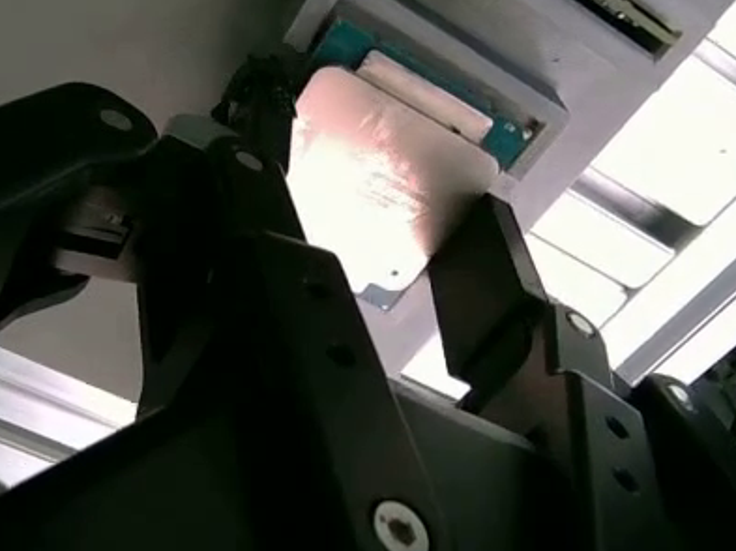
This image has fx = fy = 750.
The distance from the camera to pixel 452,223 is 15.6 centimetres.
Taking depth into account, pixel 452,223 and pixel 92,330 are 10.1 centimetres apart.
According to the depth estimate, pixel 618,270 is 19.7 centimetres from the camera.
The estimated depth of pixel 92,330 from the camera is 19.4 centimetres.
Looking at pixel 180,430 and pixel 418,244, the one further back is pixel 418,244.
